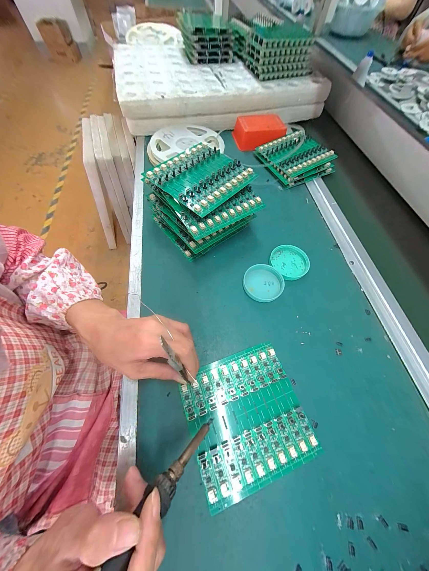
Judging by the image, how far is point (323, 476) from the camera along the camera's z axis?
208 millimetres

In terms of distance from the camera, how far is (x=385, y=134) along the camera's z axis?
16.43 inches

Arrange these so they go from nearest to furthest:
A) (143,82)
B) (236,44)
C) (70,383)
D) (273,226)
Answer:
(70,383), (273,226), (143,82), (236,44)

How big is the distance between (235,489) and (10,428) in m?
0.236

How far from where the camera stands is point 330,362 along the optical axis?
0.859 feet

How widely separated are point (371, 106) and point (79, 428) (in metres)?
0.896

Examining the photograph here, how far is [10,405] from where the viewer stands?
0.179 m

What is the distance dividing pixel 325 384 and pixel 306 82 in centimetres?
73.5

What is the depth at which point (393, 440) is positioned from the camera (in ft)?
0.742

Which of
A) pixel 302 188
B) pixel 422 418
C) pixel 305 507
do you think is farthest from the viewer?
pixel 302 188

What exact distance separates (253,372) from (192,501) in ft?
0.472

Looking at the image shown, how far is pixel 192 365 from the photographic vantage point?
0.673ft

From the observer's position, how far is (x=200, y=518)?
19.0 centimetres

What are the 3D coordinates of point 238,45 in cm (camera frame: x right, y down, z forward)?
(7.2, -70.3, 54.3)

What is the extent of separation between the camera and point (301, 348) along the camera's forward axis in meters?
0.269

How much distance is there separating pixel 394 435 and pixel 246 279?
26.9 cm

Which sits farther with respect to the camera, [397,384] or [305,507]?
[397,384]

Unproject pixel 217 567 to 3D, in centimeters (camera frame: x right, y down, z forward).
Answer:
(0.3, 26.8, 17.7)

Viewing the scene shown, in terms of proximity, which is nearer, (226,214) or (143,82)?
(226,214)

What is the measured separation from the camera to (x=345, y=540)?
187mm

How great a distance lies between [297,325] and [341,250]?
0.184 meters

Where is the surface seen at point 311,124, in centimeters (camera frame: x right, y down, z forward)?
(28.9, -48.1, 55.5)
